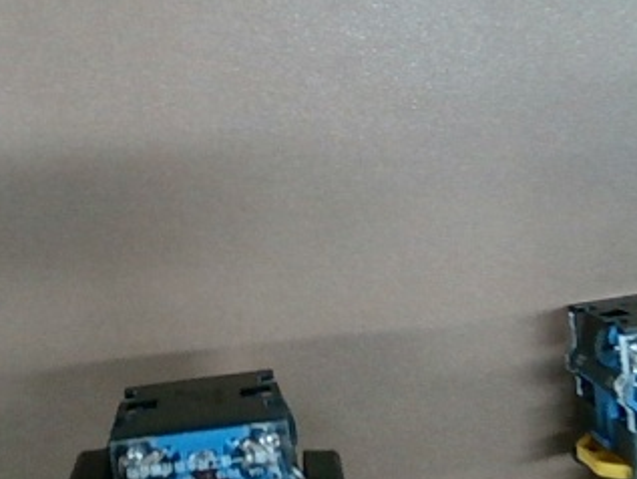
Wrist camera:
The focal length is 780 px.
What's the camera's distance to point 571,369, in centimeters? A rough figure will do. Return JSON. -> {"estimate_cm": 21}
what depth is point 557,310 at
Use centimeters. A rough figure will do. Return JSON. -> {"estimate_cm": 21}
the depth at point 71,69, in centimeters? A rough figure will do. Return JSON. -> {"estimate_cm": 18}
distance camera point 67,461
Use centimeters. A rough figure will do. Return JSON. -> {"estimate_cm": 20}
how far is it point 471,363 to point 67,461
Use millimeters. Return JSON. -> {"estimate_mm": 108}
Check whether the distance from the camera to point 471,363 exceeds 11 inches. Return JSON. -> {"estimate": false}
